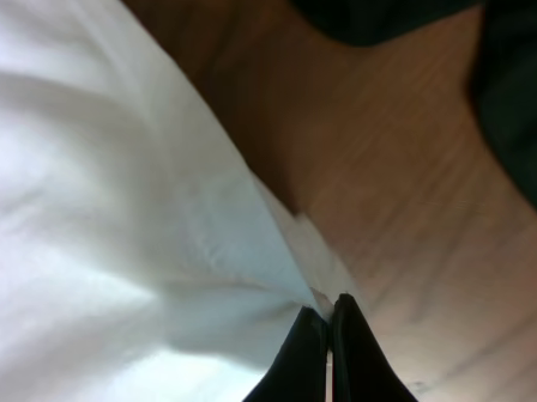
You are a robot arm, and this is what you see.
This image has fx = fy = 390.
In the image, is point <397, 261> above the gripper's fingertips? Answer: yes
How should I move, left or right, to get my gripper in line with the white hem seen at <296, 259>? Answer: left
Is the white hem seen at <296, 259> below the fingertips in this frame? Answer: no
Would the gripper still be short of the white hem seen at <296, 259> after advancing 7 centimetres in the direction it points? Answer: yes
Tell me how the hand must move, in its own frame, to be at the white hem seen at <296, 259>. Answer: left 1.8 centimetres; down 5.5 centimetres; forward 10.6 centimetres
